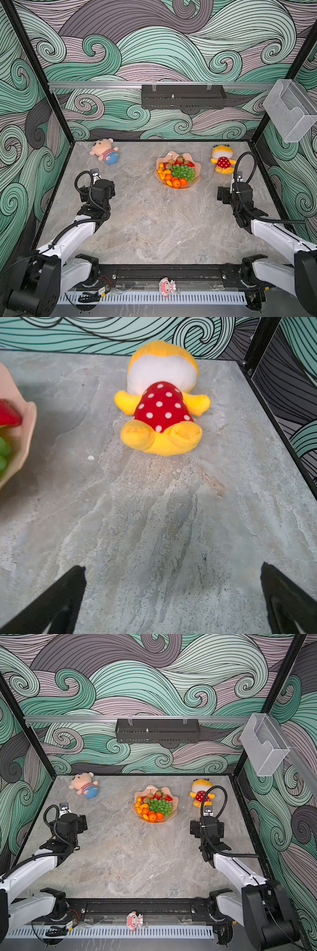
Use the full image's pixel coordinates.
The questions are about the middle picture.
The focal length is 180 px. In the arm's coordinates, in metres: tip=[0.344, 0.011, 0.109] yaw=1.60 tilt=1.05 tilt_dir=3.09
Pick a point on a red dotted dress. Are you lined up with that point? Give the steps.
Red dotted dress: pixel (161, 399)
Spot straight below the gripper: (155, 585)
Offset right in the picture ≈ -0.004 m
Offset up in the picture ≈ 0.191 m
Picture right, in the arm's axes = (cos(yaw), sin(yaw)) = (cos(1.60), sin(1.60)) = (-0.029, 1.000)
Picture up, in the arm's axes = (-sin(yaw), cos(yaw)) = (-1.000, -0.029)
Move = offset right × picture right + offset up × picture up = -0.004 × (-0.029, 1.000) + 0.191 × (-1.000, -0.029) = (-0.191, -0.010) m
New position = tip + move = (0.344, 0.011) + (-0.191, -0.010) = (0.153, 0.001) m
Length of the move = √((-0.191)² + (-0.010)²) = 0.191 m
Lined up (within 0.02 m)? 0.191 ≥ 0.02, so no
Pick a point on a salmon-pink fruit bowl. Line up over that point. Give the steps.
Salmon-pink fruit bowl: pixel (26, 427)
Spot straight below the gripper: (155, 585)
Offset right in the picture ≈ -0.143 m
Offset up in the picture ≈ 0.131 m
Picture right, in the arm's axes = (cos(yaw), sin(yaw)) = (cos(1.60), sin(1.60)) = (-0.029, 1.000)
Picture up, in the arm's axes = (-sin(yaw), cos(yaw)) = (-1.000, -0.029)
Move = offset right × picture right + offset up × picture up = -0.143 × (-0.029, 1.000) + 0.131 × (-1.000, -0.029) = (-0.127, -0.147) m
New position = tip + move = (0.344, 0.011) + (-0.127, -0.147) = (0.217, -0.136) m
Length of the move = √((-0.127)² + (-0.147)²) = 0.194 m
Already lined up (within 0.02 m)? 0.194 ≥ 0.02, so no
